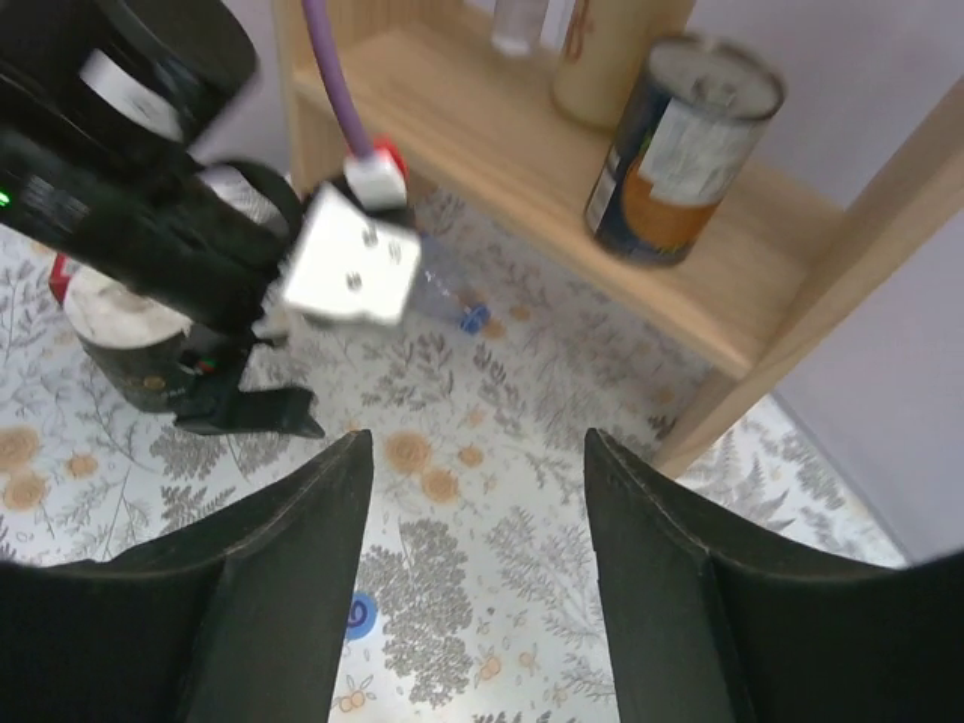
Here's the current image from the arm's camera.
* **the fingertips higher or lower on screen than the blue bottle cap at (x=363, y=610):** higher
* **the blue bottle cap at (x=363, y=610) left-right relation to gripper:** left
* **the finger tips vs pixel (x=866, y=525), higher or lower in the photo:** higher
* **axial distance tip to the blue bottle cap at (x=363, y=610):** 6 centimeters
